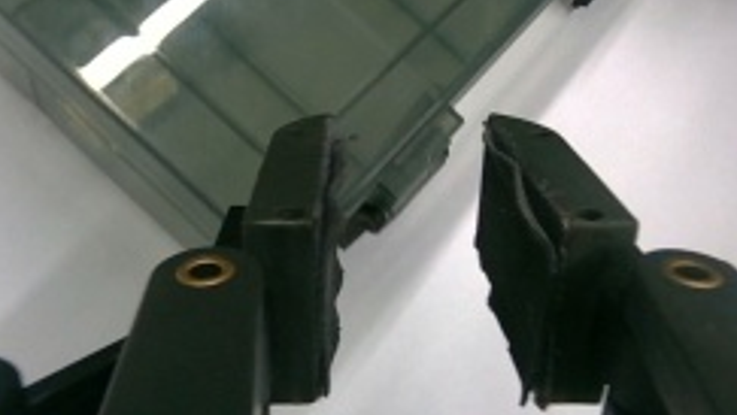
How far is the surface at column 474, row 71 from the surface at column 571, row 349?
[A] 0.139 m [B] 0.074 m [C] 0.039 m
B
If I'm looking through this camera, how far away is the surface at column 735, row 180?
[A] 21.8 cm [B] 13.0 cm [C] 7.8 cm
A
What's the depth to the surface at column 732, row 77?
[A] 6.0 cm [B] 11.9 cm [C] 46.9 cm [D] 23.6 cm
D
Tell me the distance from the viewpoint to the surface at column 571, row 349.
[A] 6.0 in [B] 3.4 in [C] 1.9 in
B
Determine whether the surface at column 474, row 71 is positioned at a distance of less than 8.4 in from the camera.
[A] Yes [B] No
A
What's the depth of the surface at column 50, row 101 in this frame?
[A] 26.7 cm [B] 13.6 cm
B
